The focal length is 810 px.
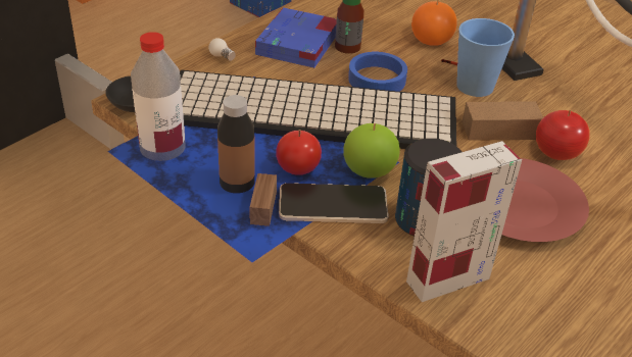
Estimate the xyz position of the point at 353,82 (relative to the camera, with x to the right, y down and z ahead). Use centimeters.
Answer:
(5.9, -15.2, 127.7)

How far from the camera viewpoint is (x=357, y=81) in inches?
49.90

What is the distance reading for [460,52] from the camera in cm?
124.6

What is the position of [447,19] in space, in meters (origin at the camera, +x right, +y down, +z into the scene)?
(0.217, -0.262, 1.346)

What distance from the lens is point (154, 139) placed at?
109.7 cm

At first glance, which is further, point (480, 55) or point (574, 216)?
point (480, 55)

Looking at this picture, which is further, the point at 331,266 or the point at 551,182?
the point at 551,182

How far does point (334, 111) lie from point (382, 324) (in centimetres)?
99.6

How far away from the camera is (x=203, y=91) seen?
48.34 inches

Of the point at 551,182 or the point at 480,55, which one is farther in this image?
the point at 480,55

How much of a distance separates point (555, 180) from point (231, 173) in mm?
441

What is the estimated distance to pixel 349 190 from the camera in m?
1.08

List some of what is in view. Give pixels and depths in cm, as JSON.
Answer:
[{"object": "bottle", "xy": [236, 146], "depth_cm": 102.6}, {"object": "box", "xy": [501, 120], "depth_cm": 117.1}]

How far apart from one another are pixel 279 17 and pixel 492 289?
2.124ft

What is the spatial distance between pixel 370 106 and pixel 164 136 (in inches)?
12.41

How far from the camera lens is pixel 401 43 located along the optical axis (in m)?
1.39

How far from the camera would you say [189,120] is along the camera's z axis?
117.8 cm

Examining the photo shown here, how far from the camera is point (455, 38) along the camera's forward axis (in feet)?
4.64
